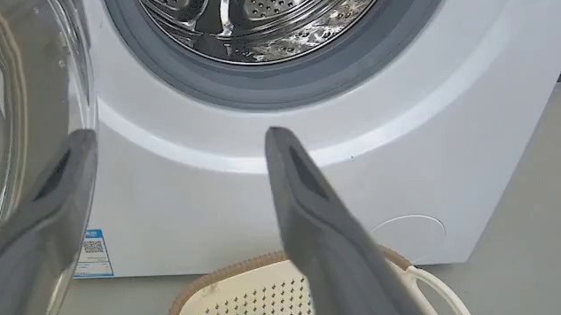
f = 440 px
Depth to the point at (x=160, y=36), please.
The point at (x=160, y=36) sits about 42.6 cm away.

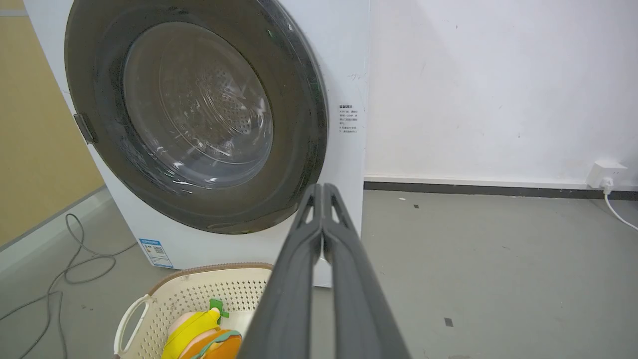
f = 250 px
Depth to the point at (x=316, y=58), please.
The point at (x=316, y=58) sits about 36.1 cm away.

